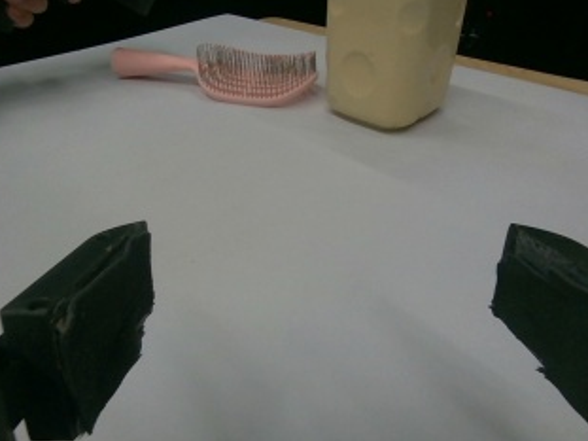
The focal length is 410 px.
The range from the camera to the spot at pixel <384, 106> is 31 centimetres.
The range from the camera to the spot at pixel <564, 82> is 43 centimetres.
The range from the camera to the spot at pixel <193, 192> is 27 centimetres.
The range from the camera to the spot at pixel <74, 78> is 45 centimetres.
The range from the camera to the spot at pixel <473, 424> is 15 centimetres.
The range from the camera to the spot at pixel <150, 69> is 42 centimetres.
